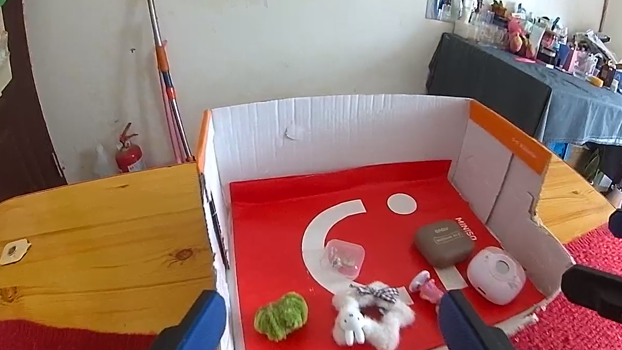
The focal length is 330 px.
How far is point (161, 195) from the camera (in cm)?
34.2
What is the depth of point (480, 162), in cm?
31.9
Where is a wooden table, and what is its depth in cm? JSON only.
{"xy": [90, 242], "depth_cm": 27.6}
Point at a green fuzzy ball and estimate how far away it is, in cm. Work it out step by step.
Location: (280, 316)
Edges: (272, 301), (290, 334)
Apparent span = sqrt((290 - 272)^2 + (334 - 301)^2) = 38 px
Actual span ≈ 2.5 cm
Distance from the camera = focal length * actual span / apparent span = 330 * 2.5 / 38 = 21.7 cm
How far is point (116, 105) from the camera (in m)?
1.098
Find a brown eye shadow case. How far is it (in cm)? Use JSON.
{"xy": [446, 242], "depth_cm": 27.0}
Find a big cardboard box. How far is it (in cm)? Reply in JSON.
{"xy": [331, 119], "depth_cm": 30.2}
